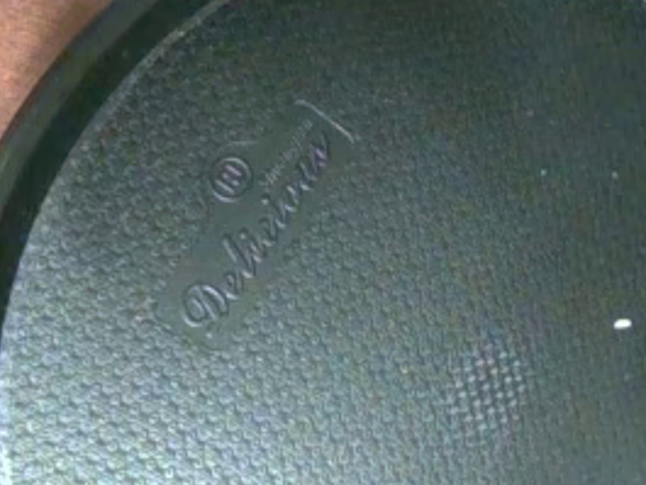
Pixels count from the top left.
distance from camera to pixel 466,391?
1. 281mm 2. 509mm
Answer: 1
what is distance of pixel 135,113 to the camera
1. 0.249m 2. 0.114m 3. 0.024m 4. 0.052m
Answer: 1
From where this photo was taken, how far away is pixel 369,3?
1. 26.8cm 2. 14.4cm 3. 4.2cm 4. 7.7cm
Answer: 1
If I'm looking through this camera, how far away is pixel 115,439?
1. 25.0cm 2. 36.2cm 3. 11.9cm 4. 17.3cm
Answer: 1
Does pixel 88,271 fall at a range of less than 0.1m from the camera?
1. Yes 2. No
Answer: 2
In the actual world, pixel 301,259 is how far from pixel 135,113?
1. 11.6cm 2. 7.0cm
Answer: 2
